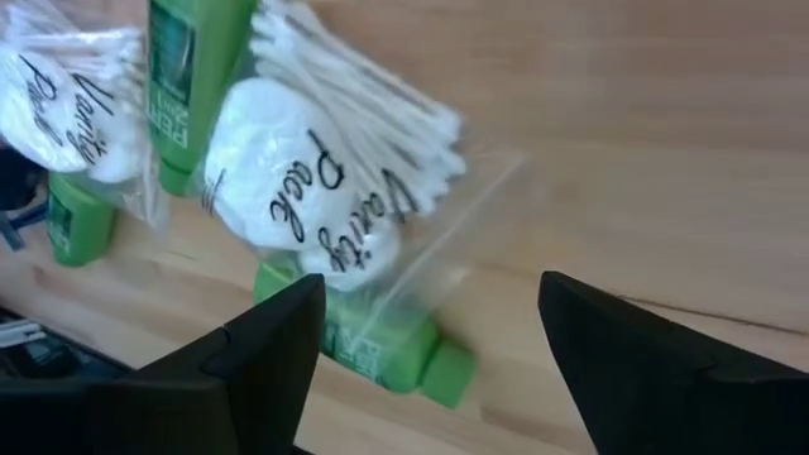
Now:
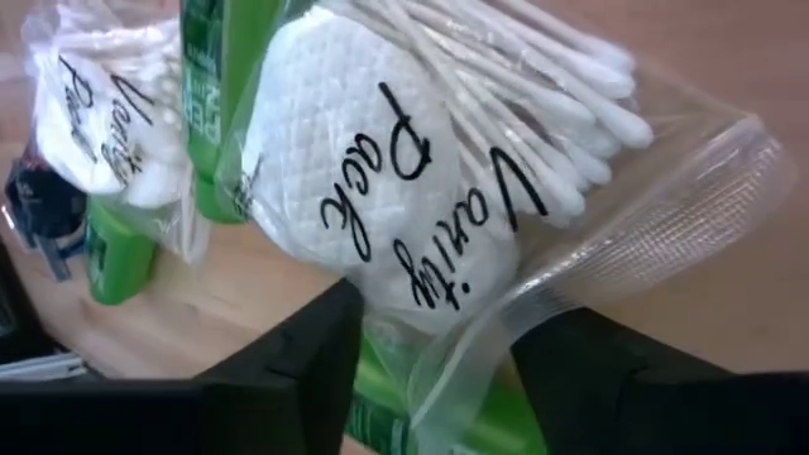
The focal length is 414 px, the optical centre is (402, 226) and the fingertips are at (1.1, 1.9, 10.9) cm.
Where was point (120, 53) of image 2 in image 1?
[78, 53]
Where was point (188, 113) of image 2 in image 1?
[156, 119]
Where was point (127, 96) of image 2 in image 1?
[88, 92]
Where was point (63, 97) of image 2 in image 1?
[25, 89]
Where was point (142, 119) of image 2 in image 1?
[103, 110]
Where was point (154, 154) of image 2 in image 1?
[116, 139]
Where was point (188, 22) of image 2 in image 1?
[159, 59]
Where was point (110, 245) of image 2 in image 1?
[76, 214]
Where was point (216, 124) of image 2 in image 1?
[183, 134]
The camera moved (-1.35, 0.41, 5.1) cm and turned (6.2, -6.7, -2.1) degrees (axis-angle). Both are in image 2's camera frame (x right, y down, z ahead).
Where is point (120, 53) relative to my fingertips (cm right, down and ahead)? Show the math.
In image 1: (78, 53)
Lens distortion: small
Without the rotation = (78, 53) rotated by (-6.2, 6.7, 2.1) degrees = (165, 105)
Shift in y = 105 - 53 = 52 px
Pixels from centre = 105 - 226 = -121 px
Depth = (focal length × move down - pixels from centre × move ahead) / shift = (414 × 0.41 - (-121) × 5.1) / 52 = (169.74 - (-617.1)) / 52 = 786.84 / 52 = 15.1 cm
Right of the camera = (x - centre x) × depth / focal length = (120 - 402) × 15.1 / 414 = -10.3 cm
Down from the camera = (y - centre y) × depth / focal length = (53 - 226) × 15.1 / 414 = -6.3 cm
From the fingertips = (right, down, depth) - fingertips = (-10.3, -6.3, 15.1) - (1.1, 1.9, 10.9) = (-11.4, -8.2, 4.2) cm
Between the fingers? no
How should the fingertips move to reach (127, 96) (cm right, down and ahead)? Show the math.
In image 1: (88, 92)
Lens distortion: small
Without the rotation = (88, 92) rotated by (-6.2, 6.7, 2.1) degrees = (169, 139)
Shift in y = 139 - 96 = 43 px
Pixels from centre = 139 - 226 = -87 px
Depth = (focal length × move down - pixels from centre × move ahead) / shift = (414 × 0.41 - (-87) × 5.1) / 43 = (169.74 - (-443.7)) / 43 = 613.44 / 43 = 14.3 cm
Right of the camera = (x - centre x) × depth / focal length = (127 - 402) × 14.3 / 414 = -9.5 cm
Down from the camera = (y - centre y) × depth / focal length = (96 - 226) × 14.3 / 414 = -4.5 cm
From the fingertips = (right, down, depth) - fingertips = (-9.5, -4.5, 14.3) - (1.1, 1.9, 10.9) = (-10.6, -6.4, 3.4) cm
Between the fingers? no
